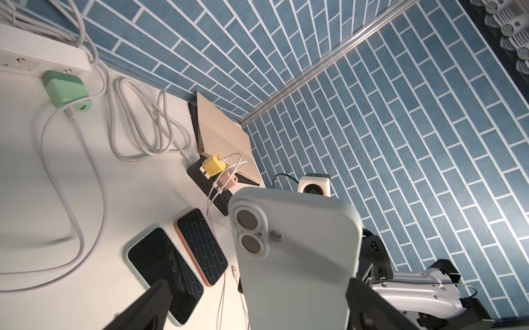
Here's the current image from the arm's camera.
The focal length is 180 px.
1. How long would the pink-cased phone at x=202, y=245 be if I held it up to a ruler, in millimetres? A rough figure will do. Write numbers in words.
one hundred forty-four millimetres
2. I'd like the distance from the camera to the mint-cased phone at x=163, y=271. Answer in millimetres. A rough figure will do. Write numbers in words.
three hundred seven millimetres
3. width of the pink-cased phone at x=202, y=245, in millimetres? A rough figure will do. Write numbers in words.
sixty-two millimetres
